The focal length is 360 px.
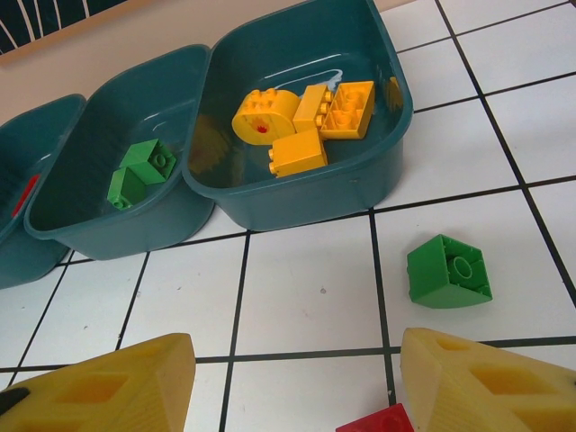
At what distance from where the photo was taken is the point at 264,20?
363mm

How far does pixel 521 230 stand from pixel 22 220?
386mm

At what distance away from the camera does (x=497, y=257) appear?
8.31 inches

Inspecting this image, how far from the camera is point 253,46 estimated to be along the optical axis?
37.8cm

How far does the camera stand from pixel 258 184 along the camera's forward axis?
0.220 m

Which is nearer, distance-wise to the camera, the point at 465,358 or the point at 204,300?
the point at 465,358

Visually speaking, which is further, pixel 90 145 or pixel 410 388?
pixel 90 145

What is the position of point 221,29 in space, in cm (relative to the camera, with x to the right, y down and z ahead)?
(-8.4, -24.4, 45.2)

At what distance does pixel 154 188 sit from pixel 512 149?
32.0 cm

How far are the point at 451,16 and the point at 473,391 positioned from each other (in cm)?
41.9

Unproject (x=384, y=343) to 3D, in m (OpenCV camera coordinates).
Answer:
(0.056, 0.071, 0.205)

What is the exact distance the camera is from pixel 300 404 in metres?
0.201

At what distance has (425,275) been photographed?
7.79 inches

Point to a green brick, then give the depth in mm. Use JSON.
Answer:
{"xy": [450, 270], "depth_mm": 193}

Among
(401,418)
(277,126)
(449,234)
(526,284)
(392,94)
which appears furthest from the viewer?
(277,126)

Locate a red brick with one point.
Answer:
[389,420]

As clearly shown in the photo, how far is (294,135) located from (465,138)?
0.434 feet

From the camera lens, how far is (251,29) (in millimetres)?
367

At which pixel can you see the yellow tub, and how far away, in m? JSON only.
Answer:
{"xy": [297, 198], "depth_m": 0.234}

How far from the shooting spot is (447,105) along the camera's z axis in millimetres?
298
